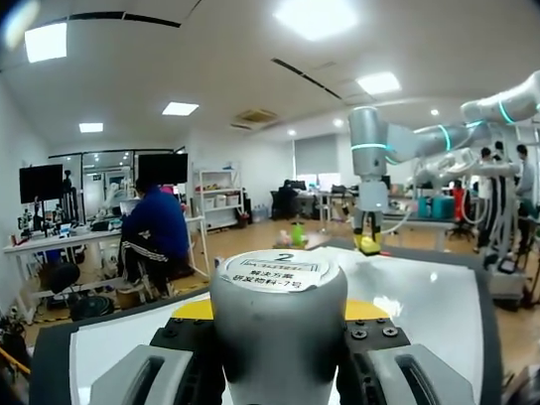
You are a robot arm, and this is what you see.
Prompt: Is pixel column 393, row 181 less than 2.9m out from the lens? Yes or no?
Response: no

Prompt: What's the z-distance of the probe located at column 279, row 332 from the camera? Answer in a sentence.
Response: It's 0.06m away.

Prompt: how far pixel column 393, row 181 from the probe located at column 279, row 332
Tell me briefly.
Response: Looks like 5.32m.

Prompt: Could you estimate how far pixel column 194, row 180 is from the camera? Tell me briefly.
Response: Close to 4.80m.

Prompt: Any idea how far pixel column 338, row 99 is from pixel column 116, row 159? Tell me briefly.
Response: Best guess: 5.50m.

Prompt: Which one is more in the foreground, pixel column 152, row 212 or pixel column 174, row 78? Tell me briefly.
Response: Should be pixel column 152, row 212.

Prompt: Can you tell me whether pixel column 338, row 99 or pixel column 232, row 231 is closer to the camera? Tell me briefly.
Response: Pixel column 338, row 99.

